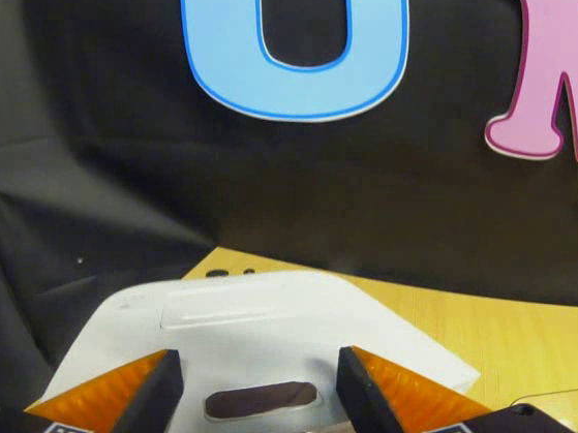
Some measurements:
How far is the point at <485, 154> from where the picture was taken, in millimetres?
~367 mm
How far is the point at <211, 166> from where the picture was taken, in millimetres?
~500 mm
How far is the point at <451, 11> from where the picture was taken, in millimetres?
~273 mm
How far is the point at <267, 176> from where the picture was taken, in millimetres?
~484 mm
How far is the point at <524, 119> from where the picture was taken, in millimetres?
~317 mm
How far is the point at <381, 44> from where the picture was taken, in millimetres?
~322 mm
